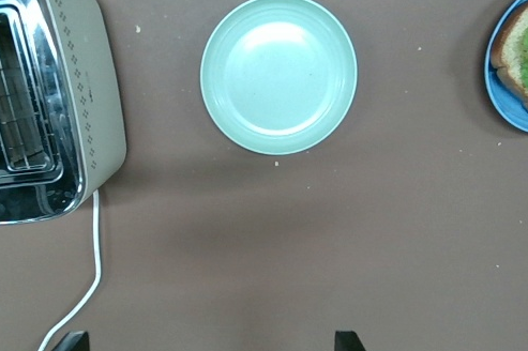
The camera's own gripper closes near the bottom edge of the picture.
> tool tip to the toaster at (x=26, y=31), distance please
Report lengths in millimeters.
about 326 millimeters
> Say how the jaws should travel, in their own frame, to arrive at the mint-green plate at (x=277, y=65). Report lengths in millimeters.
58 millimeters to the right, then 181 millimeters up, then 392 millimeters forward
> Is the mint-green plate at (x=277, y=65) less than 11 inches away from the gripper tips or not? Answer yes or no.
no
